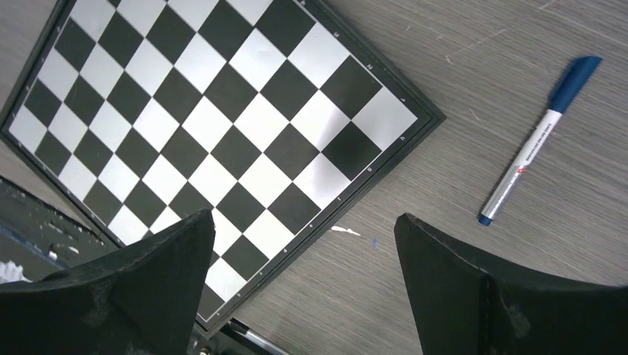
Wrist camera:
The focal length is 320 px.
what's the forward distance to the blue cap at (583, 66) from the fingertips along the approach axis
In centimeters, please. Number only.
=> 12.3
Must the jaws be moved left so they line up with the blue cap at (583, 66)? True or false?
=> false
